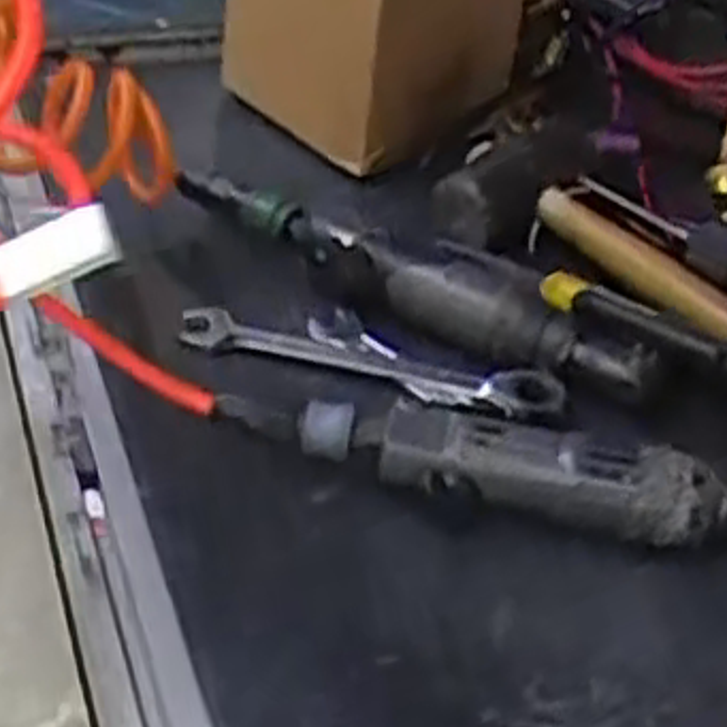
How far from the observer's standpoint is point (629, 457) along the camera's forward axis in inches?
21.63

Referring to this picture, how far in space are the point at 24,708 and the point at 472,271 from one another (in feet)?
0.999

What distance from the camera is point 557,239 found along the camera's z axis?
730 millimetres

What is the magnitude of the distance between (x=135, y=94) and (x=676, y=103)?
1.249 ft

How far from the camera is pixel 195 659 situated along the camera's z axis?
49.1cm

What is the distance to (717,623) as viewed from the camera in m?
0.530

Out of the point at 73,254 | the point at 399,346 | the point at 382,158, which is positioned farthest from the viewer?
the point at 382,158

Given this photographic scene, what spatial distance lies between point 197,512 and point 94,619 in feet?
0.203

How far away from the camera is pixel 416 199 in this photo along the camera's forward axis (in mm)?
780

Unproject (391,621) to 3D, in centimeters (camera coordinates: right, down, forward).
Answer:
(1.1, 10.2, 51.8)

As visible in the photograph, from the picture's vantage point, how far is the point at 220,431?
57.1 cm

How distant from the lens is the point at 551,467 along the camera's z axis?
1.805 feet

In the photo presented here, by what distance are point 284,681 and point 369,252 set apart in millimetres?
248

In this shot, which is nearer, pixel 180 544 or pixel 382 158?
pixel 180 544

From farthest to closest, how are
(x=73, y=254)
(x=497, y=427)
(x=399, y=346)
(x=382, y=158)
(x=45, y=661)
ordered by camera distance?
(x=382, y=158) → (x=399, y=346) → (x=497, y=427) → (x=45, y=661) → (x=73, y=254)

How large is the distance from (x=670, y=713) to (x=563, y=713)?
4.2 cm

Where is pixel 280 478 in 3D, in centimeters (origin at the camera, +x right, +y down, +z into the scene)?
(-3.6, 5.0, 56.3)

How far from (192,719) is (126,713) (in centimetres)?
3.2

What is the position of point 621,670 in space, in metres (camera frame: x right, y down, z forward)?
(0.101, 0.120, 0.512)

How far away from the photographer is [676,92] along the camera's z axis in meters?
0.848

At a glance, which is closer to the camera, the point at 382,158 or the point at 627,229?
the point at 627,229

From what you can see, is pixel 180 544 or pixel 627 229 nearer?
pixel 180 544

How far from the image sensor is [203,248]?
0.719 metres
